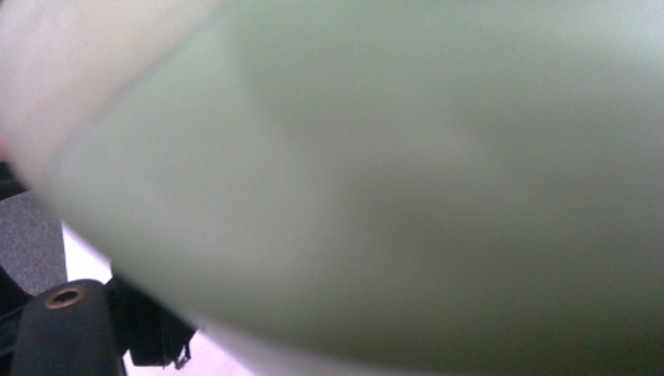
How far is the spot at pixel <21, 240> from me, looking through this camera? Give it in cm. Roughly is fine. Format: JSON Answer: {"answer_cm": 101}
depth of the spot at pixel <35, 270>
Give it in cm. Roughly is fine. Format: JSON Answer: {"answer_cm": 99}
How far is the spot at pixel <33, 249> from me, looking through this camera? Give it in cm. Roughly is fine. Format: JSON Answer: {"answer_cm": 100}
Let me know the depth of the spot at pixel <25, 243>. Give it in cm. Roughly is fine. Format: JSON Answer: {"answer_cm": 100}
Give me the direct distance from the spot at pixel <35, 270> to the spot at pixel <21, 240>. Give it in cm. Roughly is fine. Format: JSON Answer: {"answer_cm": 10}
